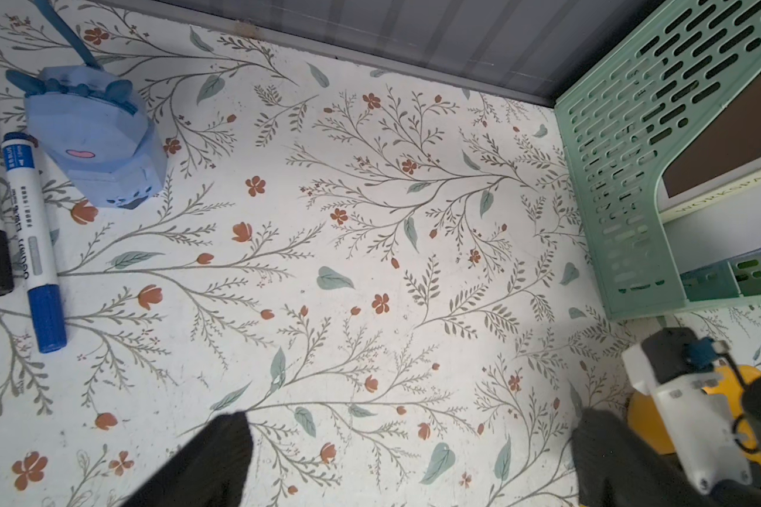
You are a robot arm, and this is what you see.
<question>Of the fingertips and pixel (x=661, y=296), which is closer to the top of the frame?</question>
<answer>Pixel (x=661, y=296)</answer>
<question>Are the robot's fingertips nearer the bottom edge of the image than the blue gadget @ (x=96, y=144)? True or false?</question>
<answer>True</answer>
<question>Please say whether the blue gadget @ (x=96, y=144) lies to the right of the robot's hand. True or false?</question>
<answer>False</answer>
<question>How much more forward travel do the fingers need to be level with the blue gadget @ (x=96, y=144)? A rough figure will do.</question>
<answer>15 centimetres</answer>
